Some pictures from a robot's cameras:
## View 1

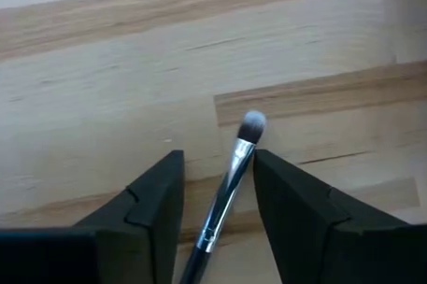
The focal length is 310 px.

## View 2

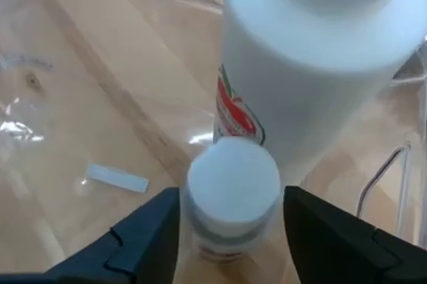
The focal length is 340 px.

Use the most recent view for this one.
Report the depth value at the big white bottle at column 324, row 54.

Looks like 2.9 in.

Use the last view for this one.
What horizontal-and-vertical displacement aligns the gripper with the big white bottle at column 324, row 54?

Shift it 0.6 in right and 1.9 in up.

